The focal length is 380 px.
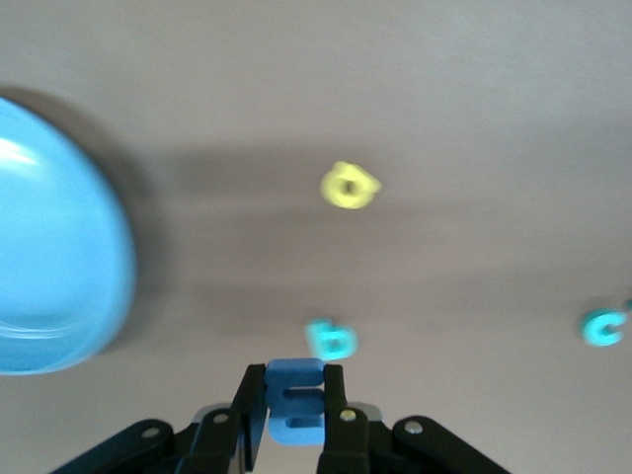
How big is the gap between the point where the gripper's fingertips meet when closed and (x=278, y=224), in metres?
0.12

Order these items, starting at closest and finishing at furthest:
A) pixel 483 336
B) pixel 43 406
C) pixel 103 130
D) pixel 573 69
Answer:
1. pixel 573 69
2. pixel 103 130
3. pixel 483 336
4. pixel 43 406

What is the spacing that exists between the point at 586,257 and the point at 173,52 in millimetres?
286

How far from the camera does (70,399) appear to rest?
31.7cm

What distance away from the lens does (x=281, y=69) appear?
22.1 centimetres

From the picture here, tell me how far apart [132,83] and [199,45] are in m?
0.05

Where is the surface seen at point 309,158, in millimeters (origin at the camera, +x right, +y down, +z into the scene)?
(-6, -51, 237)

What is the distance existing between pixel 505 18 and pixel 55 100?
26.8 cm

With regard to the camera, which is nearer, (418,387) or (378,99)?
(378,99)

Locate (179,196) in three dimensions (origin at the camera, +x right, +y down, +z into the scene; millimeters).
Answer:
(-92, -30, 251)

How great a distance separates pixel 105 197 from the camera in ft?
0.81

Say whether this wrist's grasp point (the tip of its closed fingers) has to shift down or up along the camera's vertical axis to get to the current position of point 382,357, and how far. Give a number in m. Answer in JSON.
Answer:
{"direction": "down", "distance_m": 0.024}

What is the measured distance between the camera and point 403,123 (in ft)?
0.74

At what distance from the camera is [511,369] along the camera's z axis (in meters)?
0.28

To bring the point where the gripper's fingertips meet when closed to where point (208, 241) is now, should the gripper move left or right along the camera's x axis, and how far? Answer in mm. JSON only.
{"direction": "left", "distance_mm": 65}

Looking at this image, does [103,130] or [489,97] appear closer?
[489,97]

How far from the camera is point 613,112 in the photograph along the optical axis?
21.7cm

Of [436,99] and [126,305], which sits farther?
[126,305]

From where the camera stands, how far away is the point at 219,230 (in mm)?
257

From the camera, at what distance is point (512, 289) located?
25.7cm

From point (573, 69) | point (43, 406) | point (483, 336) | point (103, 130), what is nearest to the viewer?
point (573, 69)

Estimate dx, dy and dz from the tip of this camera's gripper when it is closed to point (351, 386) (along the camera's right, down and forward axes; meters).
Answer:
(0.035, 0.049, 0.129)

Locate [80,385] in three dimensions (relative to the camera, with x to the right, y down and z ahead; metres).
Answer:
(-0.196, 0.118, 0.311)

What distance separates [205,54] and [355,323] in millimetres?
198

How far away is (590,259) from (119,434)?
274mm

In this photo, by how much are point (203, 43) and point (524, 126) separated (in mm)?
193

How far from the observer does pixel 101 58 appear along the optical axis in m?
0.23
